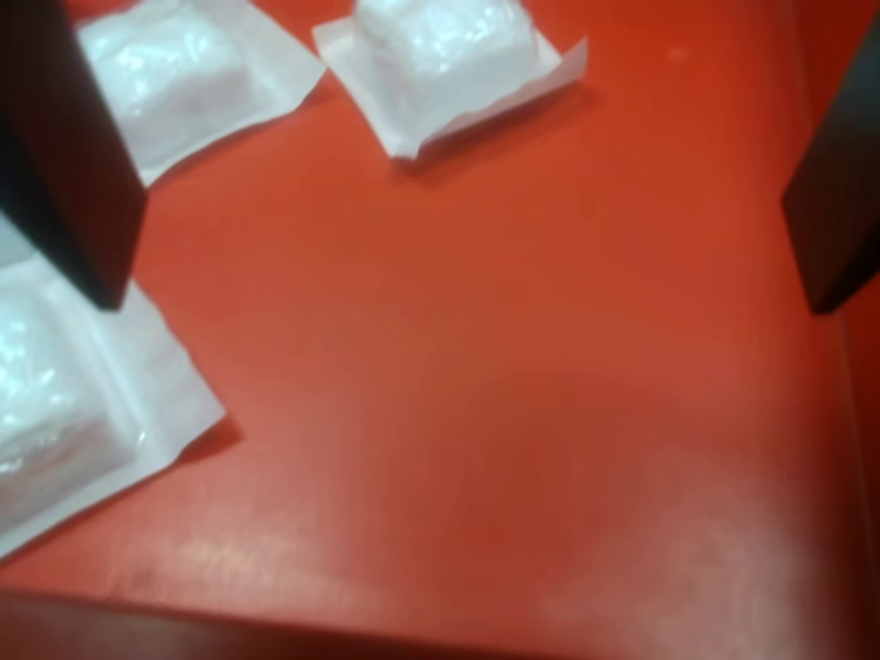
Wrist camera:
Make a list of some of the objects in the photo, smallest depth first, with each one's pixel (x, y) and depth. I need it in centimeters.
white plastic wrapped package: [94, 403]; 20.6 cm
white plastic wrapped package: [420, 72]; 26.0 cm
white plastic wrapped package: [176, 77]; 26.6 cm

